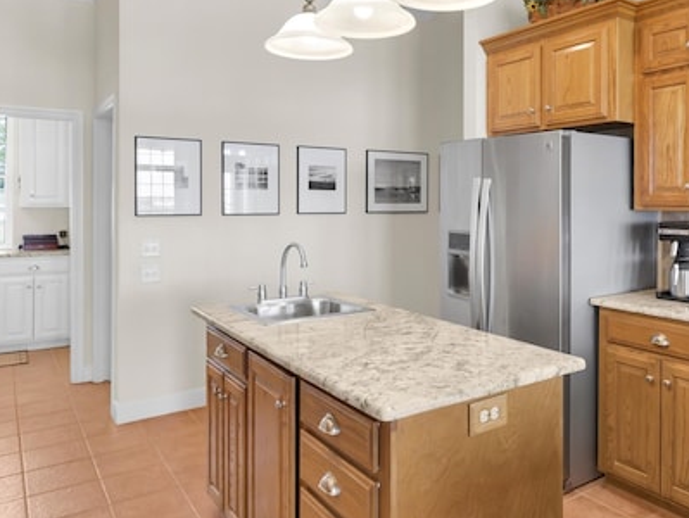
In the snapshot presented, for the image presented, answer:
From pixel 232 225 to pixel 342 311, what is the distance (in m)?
1.96

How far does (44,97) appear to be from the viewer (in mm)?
4890

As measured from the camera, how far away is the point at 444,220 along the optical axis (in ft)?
11.6

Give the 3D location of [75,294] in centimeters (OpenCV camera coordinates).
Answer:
(-209, 26, 511)

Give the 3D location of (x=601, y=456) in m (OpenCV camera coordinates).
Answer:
(1.30, 1.00, 2.98)

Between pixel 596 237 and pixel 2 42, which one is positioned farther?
pixel 2 42

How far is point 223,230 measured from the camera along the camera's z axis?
4431mm

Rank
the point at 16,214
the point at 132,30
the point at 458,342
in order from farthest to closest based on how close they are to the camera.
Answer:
the point at 16,214 > the point at 132,30 > the point at 458,342

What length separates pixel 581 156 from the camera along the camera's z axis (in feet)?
9.26

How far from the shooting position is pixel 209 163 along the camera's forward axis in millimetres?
4341

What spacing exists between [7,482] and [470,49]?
3.53 metres

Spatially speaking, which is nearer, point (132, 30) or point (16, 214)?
point (132, 30)

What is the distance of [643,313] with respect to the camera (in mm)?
2656

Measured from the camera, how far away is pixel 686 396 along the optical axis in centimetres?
251

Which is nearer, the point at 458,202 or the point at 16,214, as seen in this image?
the point at 458,202

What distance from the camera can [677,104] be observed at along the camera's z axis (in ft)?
8.92

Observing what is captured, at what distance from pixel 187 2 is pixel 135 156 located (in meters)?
1.12

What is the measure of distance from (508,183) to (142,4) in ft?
8.81

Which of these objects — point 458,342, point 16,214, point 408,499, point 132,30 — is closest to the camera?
point 408,499

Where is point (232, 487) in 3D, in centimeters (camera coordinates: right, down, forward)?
(-43, 89, 253)

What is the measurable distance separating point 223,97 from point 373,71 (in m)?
1.30

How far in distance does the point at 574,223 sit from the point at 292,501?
179 cm

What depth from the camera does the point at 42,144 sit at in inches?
260
